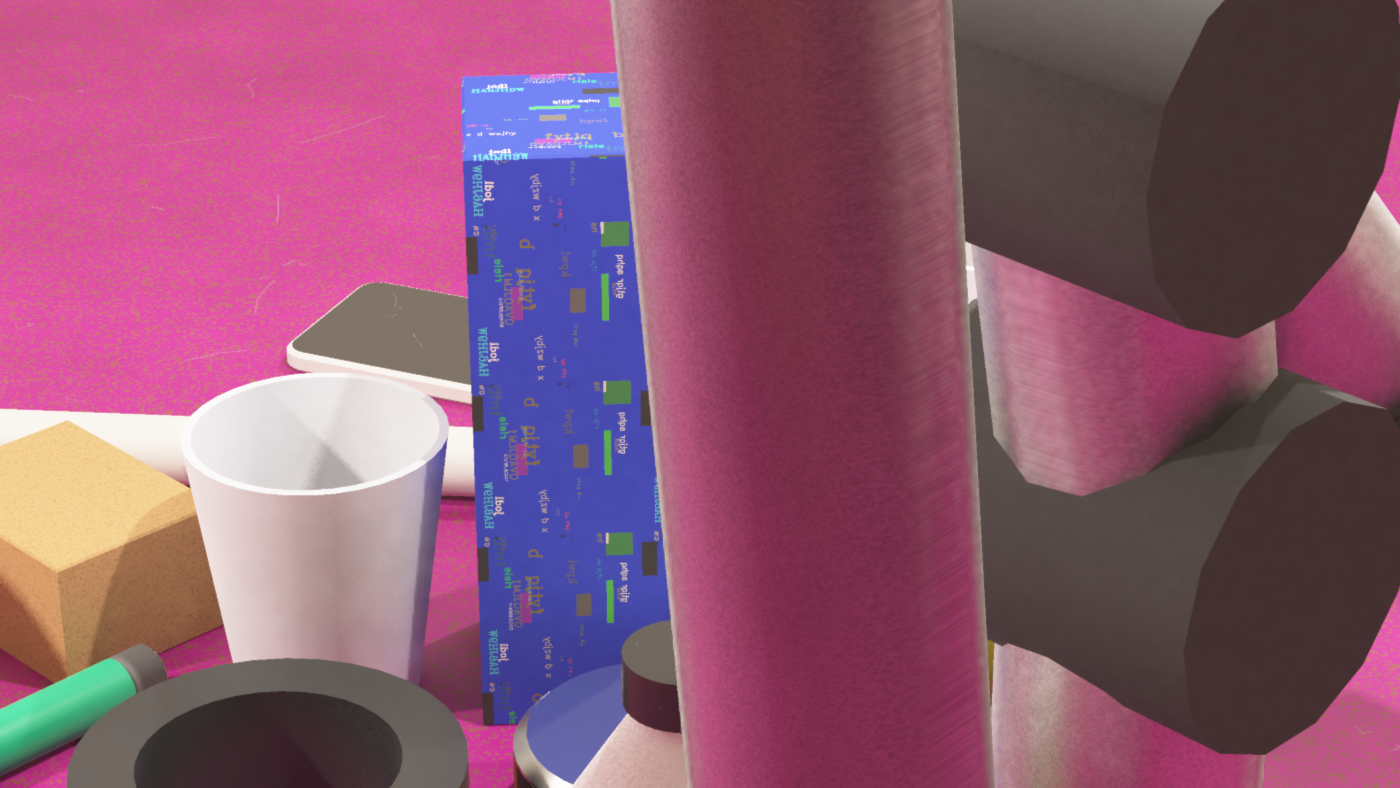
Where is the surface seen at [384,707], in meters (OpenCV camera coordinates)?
(-0.092, 0.091, 0.969)

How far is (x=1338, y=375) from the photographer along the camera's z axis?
0.822 metres

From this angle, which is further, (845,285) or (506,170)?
(506,170)

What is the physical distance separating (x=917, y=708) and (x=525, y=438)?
48.4 cm

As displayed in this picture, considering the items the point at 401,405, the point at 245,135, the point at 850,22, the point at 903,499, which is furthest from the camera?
the point at 245,135

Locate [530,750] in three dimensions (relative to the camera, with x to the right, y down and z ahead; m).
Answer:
(-0.050, 0.104, 0.972)

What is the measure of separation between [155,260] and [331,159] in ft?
0.407

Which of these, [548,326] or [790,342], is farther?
[548,326]

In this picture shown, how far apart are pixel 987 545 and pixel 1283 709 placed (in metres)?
0.080

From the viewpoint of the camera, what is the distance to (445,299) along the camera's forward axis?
131.4cm

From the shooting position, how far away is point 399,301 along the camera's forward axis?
131.2cm

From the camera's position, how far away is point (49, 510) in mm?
1080

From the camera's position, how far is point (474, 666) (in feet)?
3.547

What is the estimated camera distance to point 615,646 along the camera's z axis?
1.039 meters

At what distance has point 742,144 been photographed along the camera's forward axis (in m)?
0.488

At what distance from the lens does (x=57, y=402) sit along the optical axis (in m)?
1.252

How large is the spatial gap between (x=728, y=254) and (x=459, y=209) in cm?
92.6
